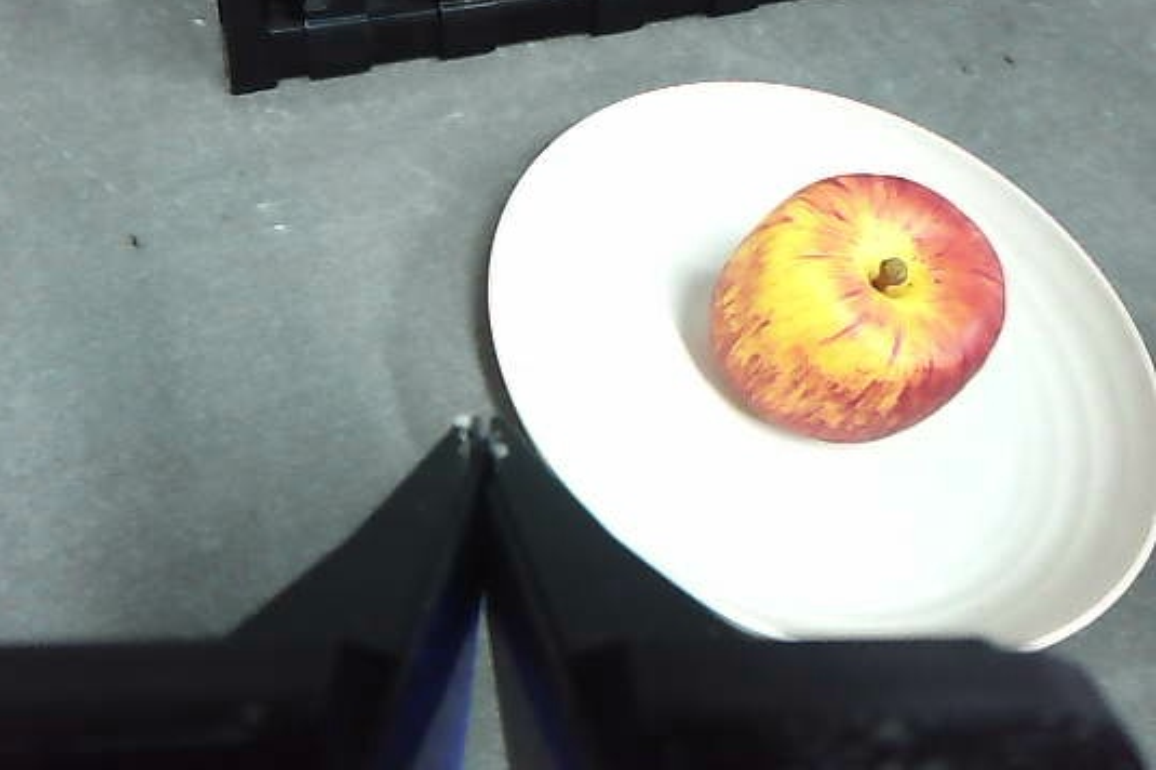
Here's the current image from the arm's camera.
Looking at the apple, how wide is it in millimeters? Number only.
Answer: 77
